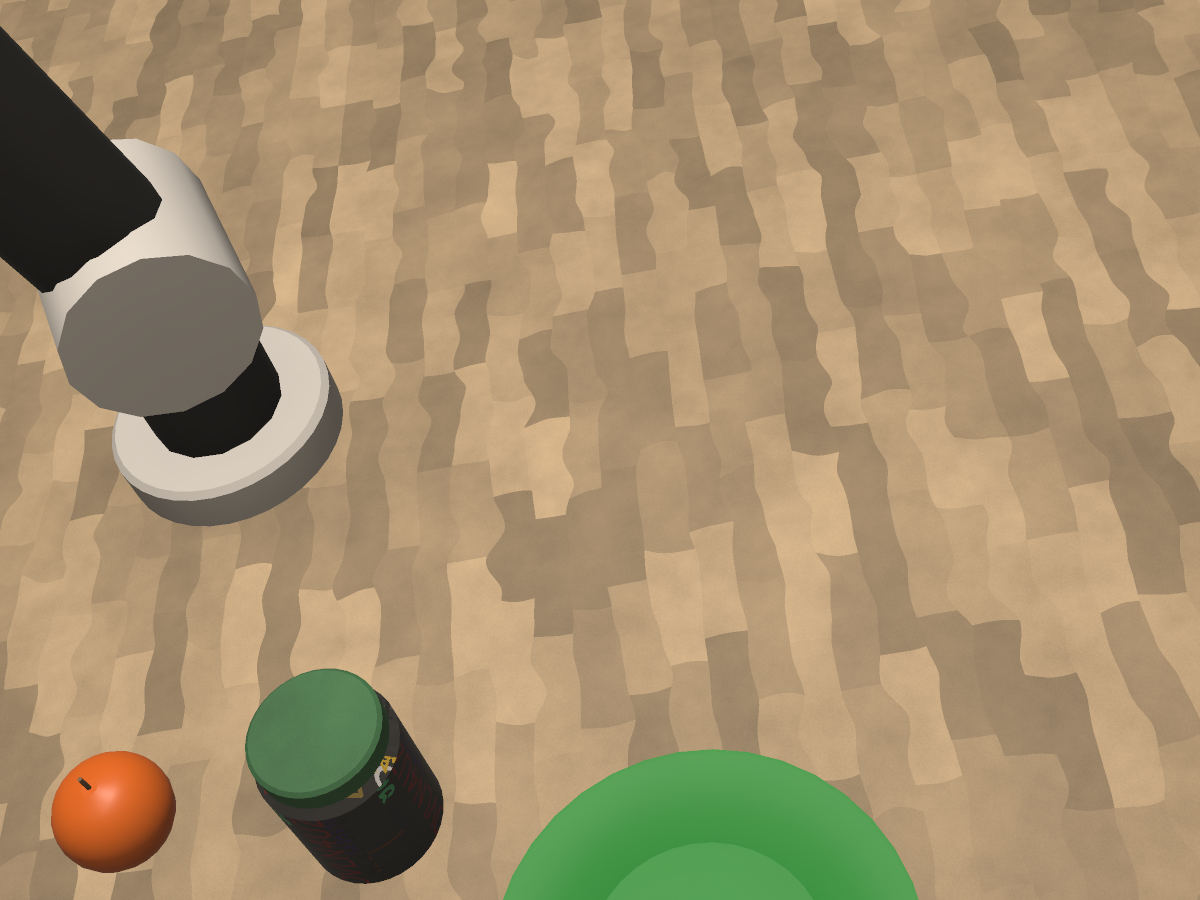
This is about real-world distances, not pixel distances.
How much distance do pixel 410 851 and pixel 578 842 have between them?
84 mm

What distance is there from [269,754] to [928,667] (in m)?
0.332

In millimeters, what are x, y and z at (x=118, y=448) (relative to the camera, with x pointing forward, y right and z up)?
(888, -302, 1)

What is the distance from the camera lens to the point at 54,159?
69.9cm

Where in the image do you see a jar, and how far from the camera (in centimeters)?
(344,775), 63.8 centimeters

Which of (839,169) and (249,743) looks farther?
(839,169)

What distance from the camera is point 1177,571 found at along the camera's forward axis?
0.737 meters

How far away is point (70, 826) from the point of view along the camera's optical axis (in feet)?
2.320

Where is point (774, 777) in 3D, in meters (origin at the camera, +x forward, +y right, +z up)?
(0.692, 0.085, -0.160)

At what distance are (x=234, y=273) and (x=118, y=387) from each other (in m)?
0.092

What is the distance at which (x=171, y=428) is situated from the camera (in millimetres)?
850

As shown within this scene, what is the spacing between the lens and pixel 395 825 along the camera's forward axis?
67.9cm

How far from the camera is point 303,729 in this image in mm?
657

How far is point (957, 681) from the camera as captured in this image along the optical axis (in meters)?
0.722

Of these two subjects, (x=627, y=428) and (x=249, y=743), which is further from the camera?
(x=627, y=428)

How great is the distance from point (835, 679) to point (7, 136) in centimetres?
49.1

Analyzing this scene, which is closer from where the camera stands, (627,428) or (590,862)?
(590,862)

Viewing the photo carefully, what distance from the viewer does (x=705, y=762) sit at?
27.69 inches
